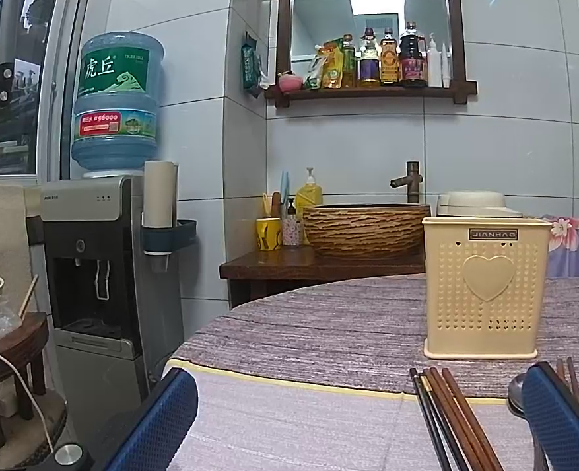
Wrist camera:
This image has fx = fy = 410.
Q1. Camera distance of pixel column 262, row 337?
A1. 0.53 m

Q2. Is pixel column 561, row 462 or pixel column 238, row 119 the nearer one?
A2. pixel column 561, row 462

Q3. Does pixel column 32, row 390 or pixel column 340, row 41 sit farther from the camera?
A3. pixel column 340, row 41

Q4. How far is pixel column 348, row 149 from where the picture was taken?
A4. 1.46 m

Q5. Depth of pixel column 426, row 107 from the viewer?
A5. 1.37 m

